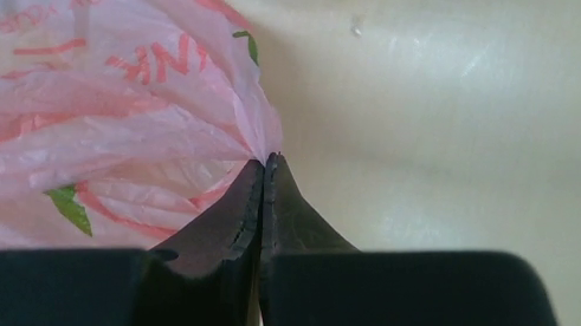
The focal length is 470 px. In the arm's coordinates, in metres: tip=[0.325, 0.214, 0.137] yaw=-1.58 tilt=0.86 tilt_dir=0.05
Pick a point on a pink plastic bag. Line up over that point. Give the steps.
Pink plastic bag: at (85, 104)
Where the gripper would land: (289, 140)
Error right in the picture: about -0.099 m
Error up in the picture: about 0.021 m
Picture right, in the arm's axes = (cos(yaw), sin(yaw)) = (cos(-1.58), sin(-1.58)) = (-0.009, -1.000)
Picture up, in the arm's axes = (-sin(yaw), cos(yaw)) = (1.000, -0.009)
Move = error right * picture right + error up * picture up = -0.099 * (-0.009, -1.000) + 0.021 * (1.000, -0.009) = (0.022, 0.099) m
New position = tip + move = (0.325, 0.214) + (0.022, 0.099) = (0.347, 0.313) m
Distance to move = sqrt(0.022^2 + 0.099^2) = 0.101 m
Lined up before moving (within 0.02 m)? 0.101 >= 0.02, so no
